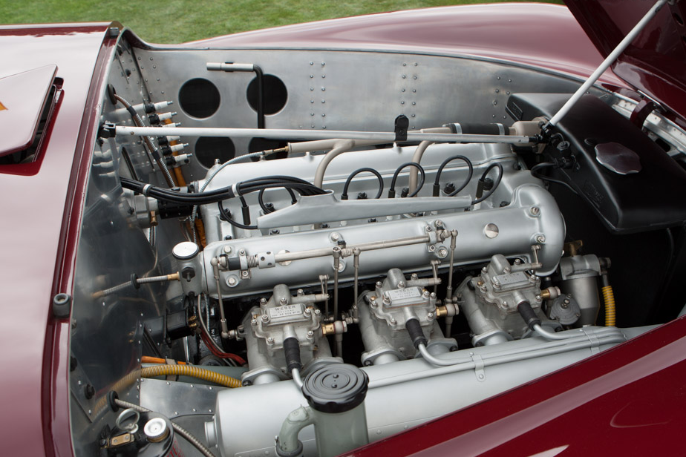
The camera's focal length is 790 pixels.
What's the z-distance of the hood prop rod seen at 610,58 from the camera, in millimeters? Approx. 1627 mm
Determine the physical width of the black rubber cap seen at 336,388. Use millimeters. Approx. 94 mm
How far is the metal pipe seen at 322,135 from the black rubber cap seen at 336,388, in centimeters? Approx. 58.4 cm
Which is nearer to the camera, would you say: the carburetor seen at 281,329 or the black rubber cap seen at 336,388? The black rubber cap
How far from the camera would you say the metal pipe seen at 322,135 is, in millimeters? Approx. 1522 mm
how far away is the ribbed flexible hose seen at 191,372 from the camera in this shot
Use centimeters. Approx. 145.9 cm
